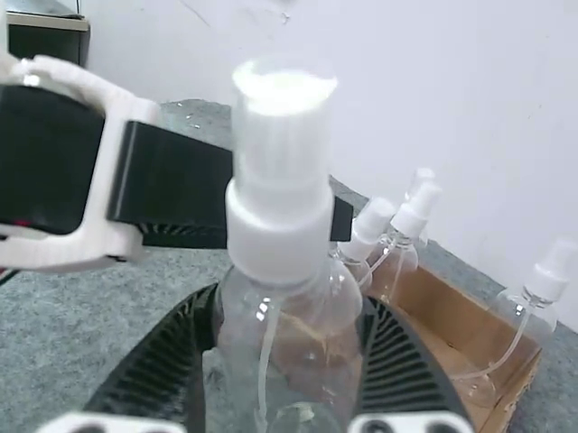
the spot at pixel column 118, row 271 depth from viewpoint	0.346 m.
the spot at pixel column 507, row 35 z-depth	0.429 m.
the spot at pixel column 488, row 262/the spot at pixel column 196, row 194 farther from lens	The spot at pixel column 488, row 262.
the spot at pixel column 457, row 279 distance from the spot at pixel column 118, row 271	0.363 m.
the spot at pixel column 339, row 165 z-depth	0.617 m.
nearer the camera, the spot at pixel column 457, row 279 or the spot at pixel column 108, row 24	The spot at pixel column 457, row 279.
